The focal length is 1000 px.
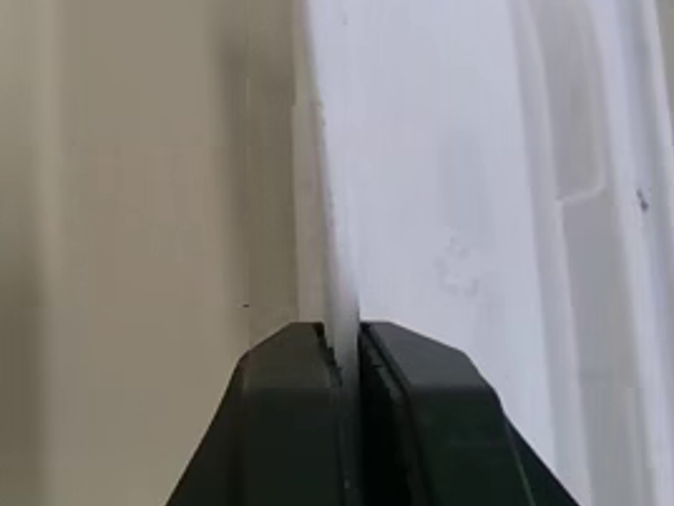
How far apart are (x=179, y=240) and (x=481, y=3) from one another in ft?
0.211

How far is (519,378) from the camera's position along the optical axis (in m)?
0.158

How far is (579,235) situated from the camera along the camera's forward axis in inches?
6.81

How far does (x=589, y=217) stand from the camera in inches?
6.88

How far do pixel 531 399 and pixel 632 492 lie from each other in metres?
0.030

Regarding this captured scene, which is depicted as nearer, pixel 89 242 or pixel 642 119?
pixel 89 242

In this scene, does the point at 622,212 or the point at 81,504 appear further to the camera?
the point at 622,212

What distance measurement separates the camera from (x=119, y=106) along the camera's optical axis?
167mm

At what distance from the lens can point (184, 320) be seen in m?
0.169

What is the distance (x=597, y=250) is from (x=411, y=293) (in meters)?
0.049

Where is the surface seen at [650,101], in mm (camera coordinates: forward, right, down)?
(197, 60, -29)

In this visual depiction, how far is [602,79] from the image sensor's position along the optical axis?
0.179m

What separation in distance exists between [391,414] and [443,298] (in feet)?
0.229

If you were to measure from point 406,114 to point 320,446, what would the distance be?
0.082m

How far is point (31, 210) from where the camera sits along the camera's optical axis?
0.148 metres

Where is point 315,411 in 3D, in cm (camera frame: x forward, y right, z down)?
(7.4, -0.2, 1.2)

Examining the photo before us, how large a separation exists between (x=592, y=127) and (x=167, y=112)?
0.245 ft

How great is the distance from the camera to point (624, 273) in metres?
0.177

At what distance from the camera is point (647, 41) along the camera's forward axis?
199 millimetres

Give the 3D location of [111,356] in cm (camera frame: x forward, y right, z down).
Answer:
(15.5, -3.6, 1.6)
